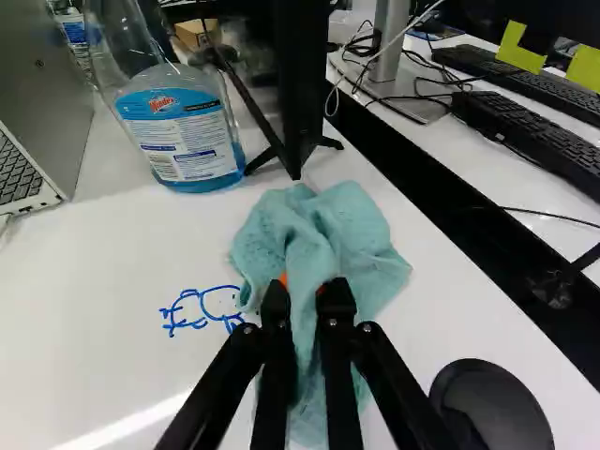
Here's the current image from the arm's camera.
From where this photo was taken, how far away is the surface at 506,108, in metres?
0.365 m
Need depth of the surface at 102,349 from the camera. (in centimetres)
18.0 cm
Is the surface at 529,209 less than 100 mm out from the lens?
no
